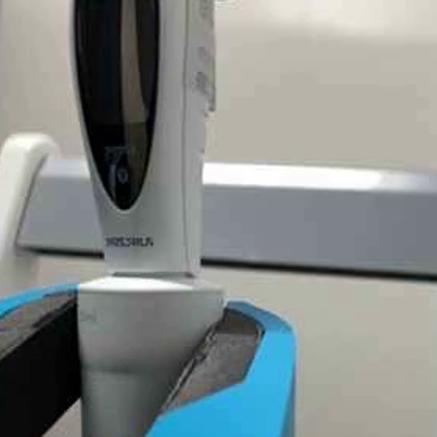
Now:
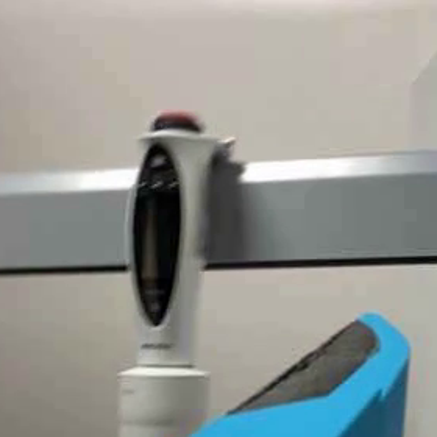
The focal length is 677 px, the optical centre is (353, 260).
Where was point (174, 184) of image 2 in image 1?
moved
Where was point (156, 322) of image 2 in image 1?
moved
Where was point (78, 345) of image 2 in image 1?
hidden
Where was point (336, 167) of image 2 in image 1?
[404, 180]
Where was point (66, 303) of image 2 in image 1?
hidden
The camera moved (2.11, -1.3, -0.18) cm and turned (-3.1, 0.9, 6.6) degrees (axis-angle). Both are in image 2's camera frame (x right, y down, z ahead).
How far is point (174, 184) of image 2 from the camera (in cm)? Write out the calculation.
Same point in image 1: it moved, so can't triangulate
Depth ~ 30.3 cm
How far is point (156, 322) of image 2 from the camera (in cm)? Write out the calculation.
Same point in image 1: it moved, so can't triangulate
Depth ~ 29.3 cm
